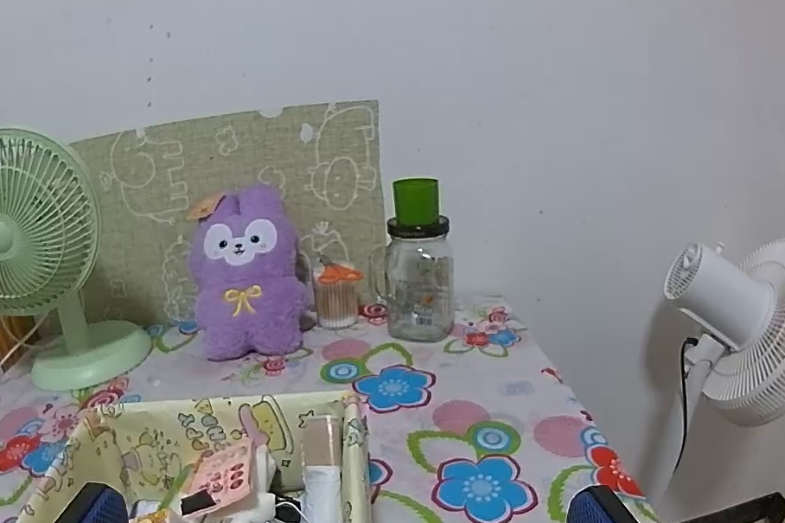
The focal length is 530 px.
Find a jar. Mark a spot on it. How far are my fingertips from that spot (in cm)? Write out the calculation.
Where the fingertips would meet: pixel (350, 484), depth ≈ 12.9 cm
Jar: pixel (419, 281), depth ≈ 59.5 cm
Ahead = object depth − fingertip depth = 59.5 − 12.9 = 46.6 cm
Right of the fingertips ≈ 8.2 cm
Down from the fingertips ≈ -10.0 cm
Distance = √(ahead² + right² + down²) = √(46.6² + 8.2² + (-10.0)²) = 48.4 cm
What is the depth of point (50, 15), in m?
0.553
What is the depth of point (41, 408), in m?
0.548
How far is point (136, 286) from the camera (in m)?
0.729
